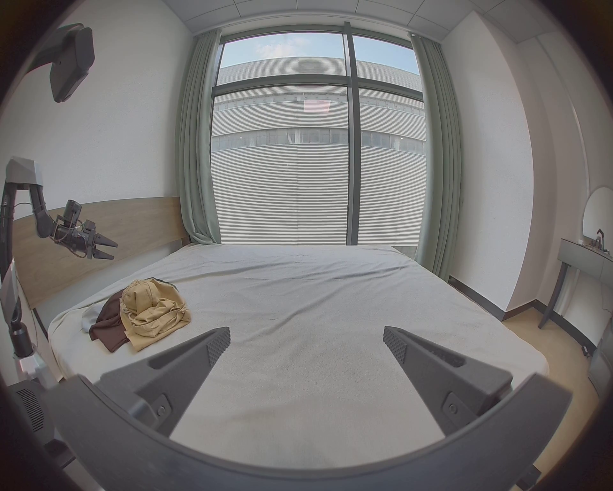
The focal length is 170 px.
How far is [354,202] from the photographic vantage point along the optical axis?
140.7 cm

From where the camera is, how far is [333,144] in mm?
1391

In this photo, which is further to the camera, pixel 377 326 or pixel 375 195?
pixel 375 195

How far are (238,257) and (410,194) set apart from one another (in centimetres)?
161.8

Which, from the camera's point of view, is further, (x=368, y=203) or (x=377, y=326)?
(x=368, y=203)

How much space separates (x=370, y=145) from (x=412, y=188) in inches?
22.46

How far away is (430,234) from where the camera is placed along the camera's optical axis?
1.337m

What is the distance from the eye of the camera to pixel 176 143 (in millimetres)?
1165

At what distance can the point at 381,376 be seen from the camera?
0.303 metres

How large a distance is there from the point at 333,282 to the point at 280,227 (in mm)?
942

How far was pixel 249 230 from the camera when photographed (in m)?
1.569

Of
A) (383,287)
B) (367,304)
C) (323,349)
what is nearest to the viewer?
(323,349)

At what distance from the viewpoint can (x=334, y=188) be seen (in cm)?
149.6

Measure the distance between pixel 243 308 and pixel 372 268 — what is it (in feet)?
2.430

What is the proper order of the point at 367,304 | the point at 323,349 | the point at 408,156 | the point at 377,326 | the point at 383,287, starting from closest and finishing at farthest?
1. the point at 323,349
2. the point at 377,326
3. the point at 367,304
4. the point at 383,287
5. the point at 408,156

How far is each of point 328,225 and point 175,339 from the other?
1.427m

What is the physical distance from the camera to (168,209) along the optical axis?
1.163 m

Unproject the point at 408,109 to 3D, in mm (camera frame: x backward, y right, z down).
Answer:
(-1191, 1030, -1371)

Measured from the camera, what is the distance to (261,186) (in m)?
1.470

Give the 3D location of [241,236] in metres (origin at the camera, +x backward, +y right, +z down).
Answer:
(-1.580, -0.644, -0.092)

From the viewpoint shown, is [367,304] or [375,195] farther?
[375,195]

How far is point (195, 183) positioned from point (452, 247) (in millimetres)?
2547

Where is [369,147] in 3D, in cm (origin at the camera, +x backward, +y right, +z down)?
(-130.2, 57.2, -88.7)
